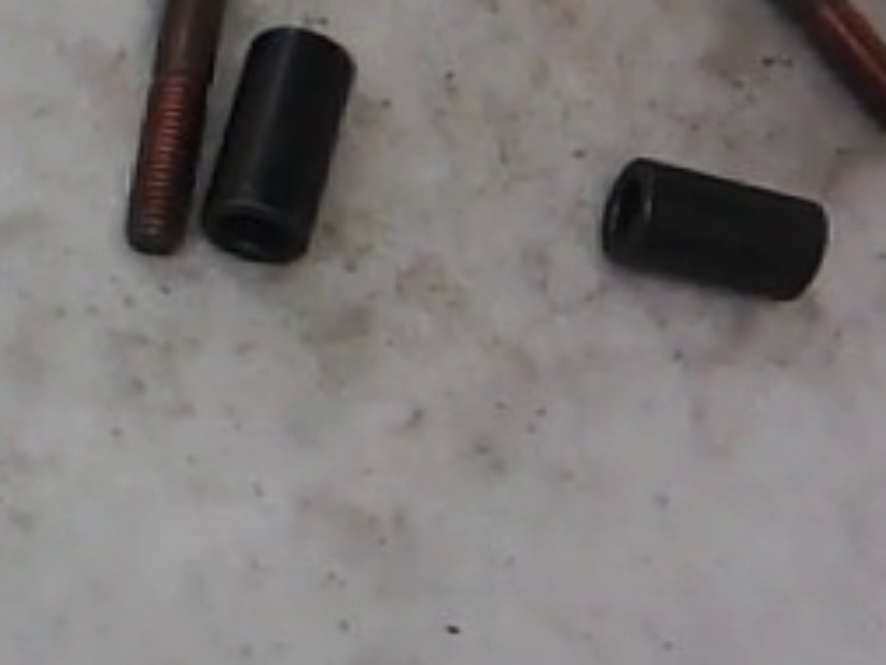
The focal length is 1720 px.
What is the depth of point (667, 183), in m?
0.288
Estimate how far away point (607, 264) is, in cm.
29.8
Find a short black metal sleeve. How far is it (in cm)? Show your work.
Location: (267, 194)
Endpoints: (249, 256), (311, 34)
Size in pixels = √((311 - 249)² + (256 - 34)²) = 230 px
True size ≈ 3.8 cm
Distance from the camera = focal length · true size / size in pixels = 1720 · 3.8 / 230 = 28.4 cm
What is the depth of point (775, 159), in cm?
31.8
